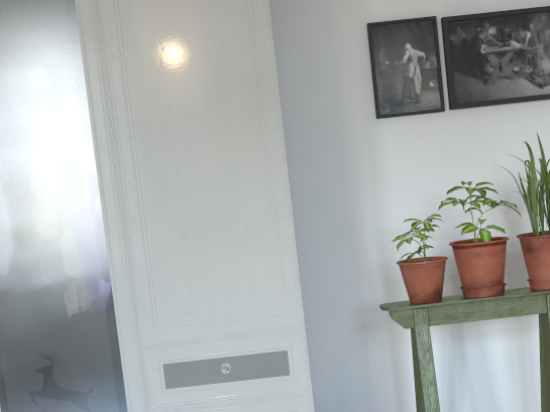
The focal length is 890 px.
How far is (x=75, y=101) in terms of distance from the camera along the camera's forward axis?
16.8ft

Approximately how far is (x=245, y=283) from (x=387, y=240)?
89 cm

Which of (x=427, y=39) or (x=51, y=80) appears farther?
(x=51, y=80)

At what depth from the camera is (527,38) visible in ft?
10.7

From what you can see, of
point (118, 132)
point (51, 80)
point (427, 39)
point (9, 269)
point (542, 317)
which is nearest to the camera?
point (118, 132)

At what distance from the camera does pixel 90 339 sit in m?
5.09

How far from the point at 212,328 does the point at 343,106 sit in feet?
3.63

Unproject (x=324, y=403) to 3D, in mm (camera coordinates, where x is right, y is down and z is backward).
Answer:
(185, 740, -3304)

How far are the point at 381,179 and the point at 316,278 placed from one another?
437mm

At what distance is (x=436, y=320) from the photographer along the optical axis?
9.15 feet

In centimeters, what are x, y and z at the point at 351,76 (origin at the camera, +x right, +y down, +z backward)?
(28, -47, -328)

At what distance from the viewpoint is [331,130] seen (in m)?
3.29

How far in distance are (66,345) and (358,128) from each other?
254cm

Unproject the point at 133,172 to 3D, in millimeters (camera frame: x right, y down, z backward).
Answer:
(-398, -92, -2556)

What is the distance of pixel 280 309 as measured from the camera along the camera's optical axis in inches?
101

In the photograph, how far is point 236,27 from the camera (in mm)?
2550

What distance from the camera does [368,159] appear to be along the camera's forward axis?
10.8 ft

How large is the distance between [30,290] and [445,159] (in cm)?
269

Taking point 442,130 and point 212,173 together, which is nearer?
point 212,173

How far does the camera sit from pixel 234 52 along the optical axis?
8.37ft

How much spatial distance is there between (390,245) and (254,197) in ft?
2.94

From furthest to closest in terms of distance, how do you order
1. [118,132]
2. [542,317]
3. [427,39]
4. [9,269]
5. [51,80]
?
[51,80] > [9,269] > [427,39] > [542,317] > [118,132]
